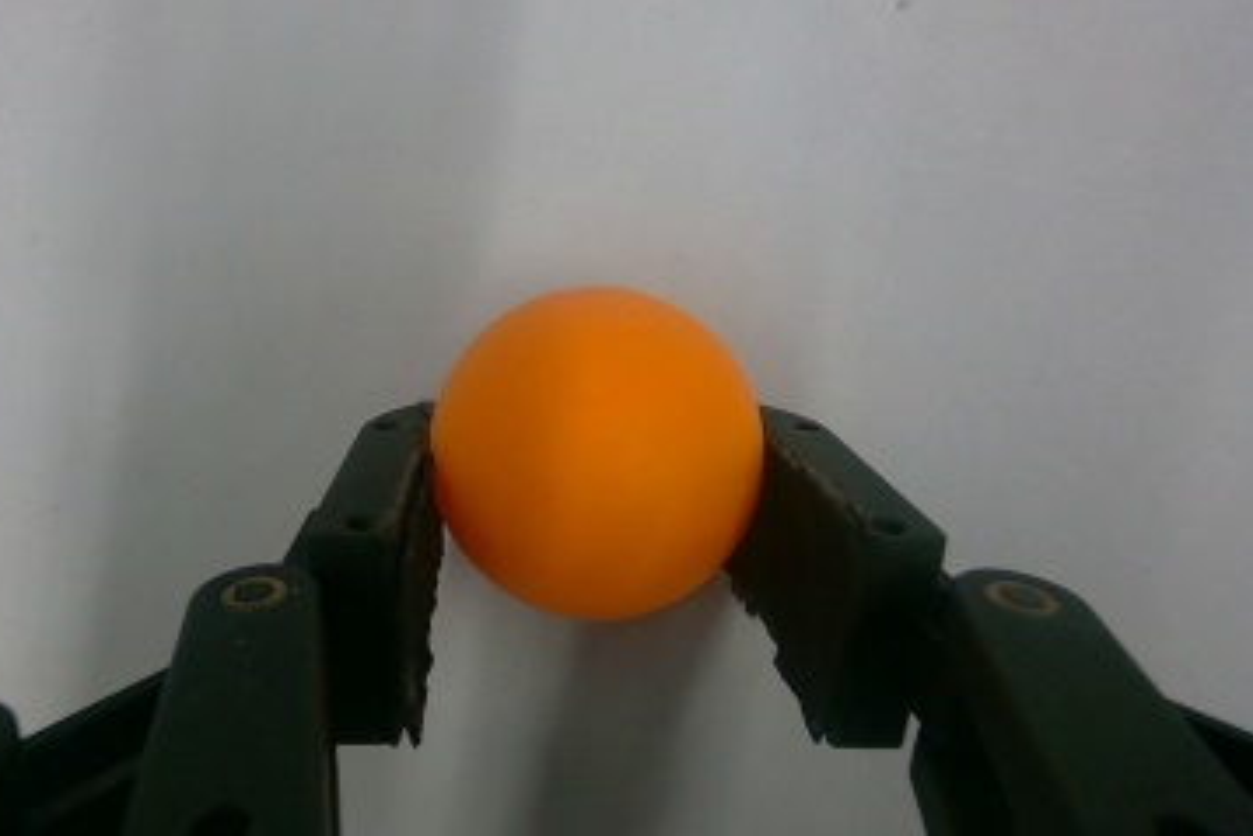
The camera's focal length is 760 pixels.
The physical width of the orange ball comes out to 3 cm.
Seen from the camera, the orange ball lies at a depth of 7 cm.
